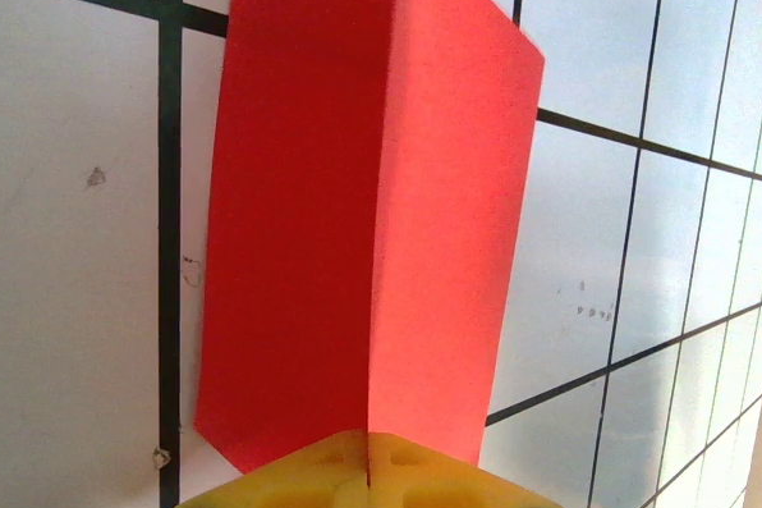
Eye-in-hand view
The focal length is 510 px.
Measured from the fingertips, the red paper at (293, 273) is 1.4 in away.
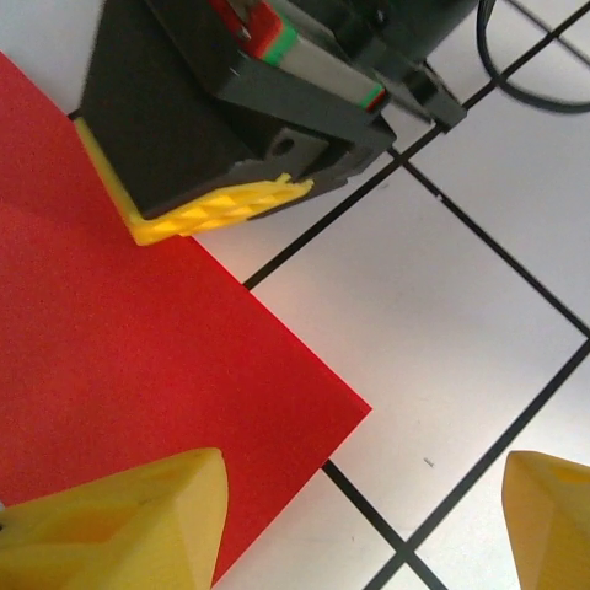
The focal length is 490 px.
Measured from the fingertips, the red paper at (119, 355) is 4.2 in away.
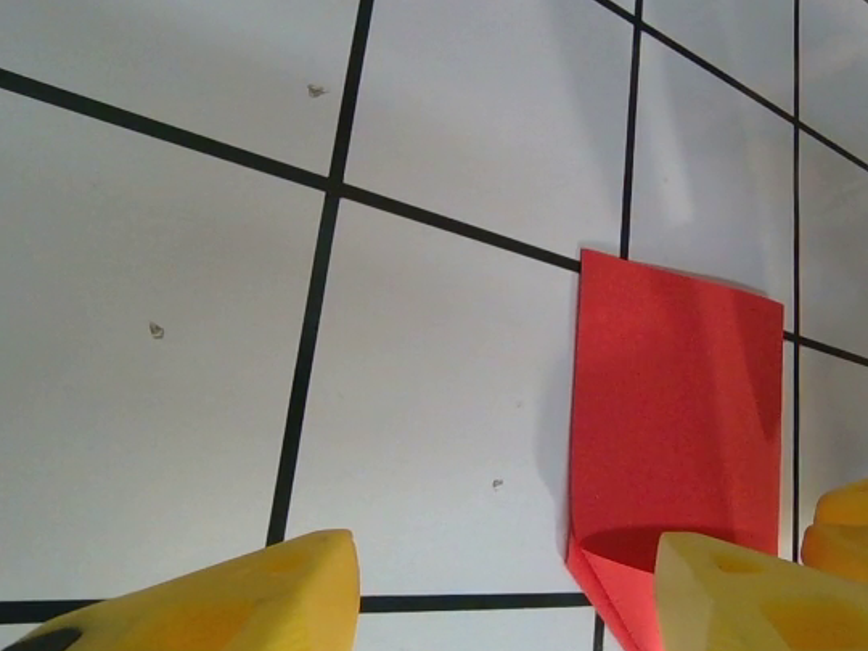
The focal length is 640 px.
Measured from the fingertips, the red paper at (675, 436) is 5.3 in away.
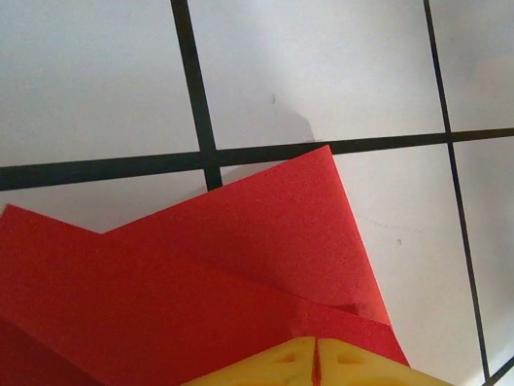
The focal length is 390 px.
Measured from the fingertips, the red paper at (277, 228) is 1.3 in away.
